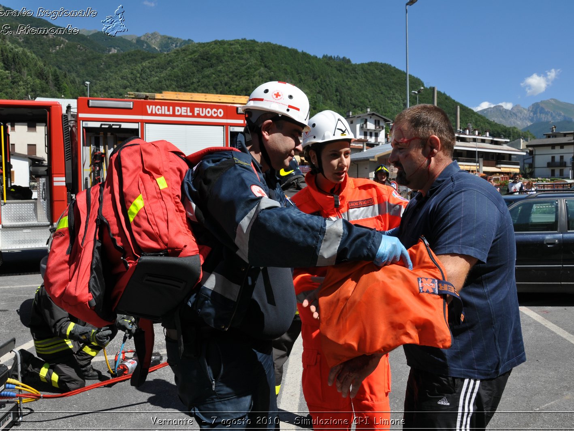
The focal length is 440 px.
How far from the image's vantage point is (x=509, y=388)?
13.8 ft

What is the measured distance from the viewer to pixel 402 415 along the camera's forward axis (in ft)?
11.7

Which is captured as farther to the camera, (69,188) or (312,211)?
(69,188)

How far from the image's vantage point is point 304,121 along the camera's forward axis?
204 centimetres

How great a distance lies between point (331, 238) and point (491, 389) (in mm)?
1094

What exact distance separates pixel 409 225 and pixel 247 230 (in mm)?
1037

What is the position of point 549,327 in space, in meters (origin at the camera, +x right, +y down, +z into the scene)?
(3.53, 1.51, 5.98)

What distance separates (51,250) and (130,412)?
99.2 inches

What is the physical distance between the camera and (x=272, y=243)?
1477 mm

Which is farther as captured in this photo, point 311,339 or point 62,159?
point 62,159

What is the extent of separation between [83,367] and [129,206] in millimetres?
3311

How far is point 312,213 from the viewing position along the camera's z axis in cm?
339

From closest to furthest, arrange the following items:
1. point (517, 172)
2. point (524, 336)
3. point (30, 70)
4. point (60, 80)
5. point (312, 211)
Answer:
1. point (312, 211)
2. point (524, 336)
3. point (30, 70)
4. point (60, 80)
5. point (517, 172)

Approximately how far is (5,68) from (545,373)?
41808mm

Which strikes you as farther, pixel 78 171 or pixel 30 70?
pixel 30 70

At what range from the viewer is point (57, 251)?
5.76 ft

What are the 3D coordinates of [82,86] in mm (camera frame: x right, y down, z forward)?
(-35435, -22271, 75400)

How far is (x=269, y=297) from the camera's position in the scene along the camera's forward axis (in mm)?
1817

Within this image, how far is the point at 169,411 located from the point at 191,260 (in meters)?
2.71

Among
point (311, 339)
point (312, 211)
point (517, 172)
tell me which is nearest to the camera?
point (311, 339)

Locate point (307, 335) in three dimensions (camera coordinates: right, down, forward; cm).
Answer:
(13, 76, 281)

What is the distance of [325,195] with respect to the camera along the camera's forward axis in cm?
341

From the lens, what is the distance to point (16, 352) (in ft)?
12.2
